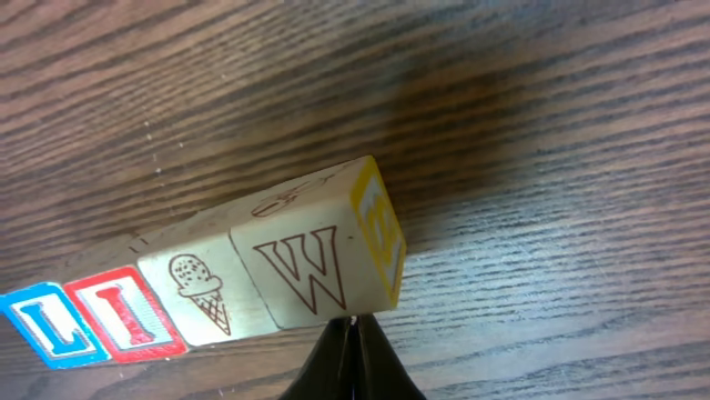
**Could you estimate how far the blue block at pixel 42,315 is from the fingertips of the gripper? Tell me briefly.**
Close to 3.7 in.

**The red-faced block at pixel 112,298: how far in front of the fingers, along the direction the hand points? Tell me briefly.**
Roughly 0.2 in.

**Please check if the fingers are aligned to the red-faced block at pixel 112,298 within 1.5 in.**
no

